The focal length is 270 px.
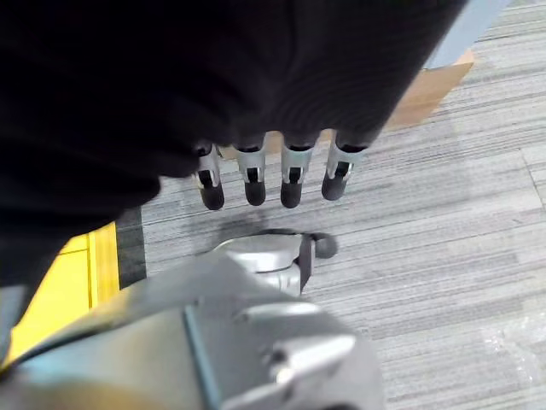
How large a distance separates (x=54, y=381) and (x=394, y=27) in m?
0.14

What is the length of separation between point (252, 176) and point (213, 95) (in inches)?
4.78

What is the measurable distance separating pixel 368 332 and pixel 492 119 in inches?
22.75

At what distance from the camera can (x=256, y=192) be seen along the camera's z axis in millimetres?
215

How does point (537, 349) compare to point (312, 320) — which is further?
point (537, 349)

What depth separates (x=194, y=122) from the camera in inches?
2.63

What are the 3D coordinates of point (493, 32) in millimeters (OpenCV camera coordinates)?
(572, -455, 650)

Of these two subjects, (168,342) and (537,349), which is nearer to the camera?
(168,342)

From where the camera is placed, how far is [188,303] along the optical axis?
13.9 centimetres

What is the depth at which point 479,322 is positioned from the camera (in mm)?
570

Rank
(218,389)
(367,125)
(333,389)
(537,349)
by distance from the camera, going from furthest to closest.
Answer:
(537,349), (333,389), (367,125), (218,389)

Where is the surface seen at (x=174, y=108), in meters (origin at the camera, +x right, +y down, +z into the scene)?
(-0.019, -0.025, 0.060)

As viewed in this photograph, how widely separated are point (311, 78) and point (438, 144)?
2.338 ft

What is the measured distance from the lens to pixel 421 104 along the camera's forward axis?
551 millimetres

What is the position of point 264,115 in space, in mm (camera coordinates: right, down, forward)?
(1, -32, 84)

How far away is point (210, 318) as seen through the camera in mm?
133

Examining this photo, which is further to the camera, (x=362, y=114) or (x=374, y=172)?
(x=374, y=172)

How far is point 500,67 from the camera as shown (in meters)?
0.65

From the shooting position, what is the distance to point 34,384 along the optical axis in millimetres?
86

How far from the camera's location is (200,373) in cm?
7.6

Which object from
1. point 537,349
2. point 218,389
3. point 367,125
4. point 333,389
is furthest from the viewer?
point 537,349

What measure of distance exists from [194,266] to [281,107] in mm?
144
